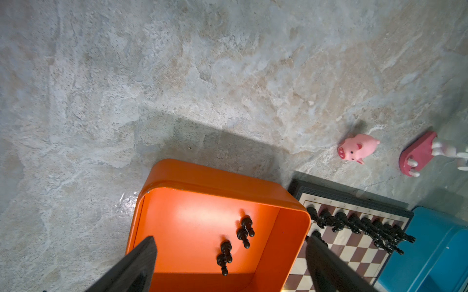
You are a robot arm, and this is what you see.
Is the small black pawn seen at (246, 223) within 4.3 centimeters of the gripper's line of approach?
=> No
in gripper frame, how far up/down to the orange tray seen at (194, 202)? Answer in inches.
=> 2.3 inches down
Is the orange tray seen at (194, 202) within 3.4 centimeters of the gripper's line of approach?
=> No
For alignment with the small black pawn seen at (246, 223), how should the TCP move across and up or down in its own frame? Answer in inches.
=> 0.9 inches to the right and 3.8 inches down
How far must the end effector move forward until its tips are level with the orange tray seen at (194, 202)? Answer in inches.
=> 3.7 inches
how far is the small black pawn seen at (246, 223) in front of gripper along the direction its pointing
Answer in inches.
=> 3.9 inches
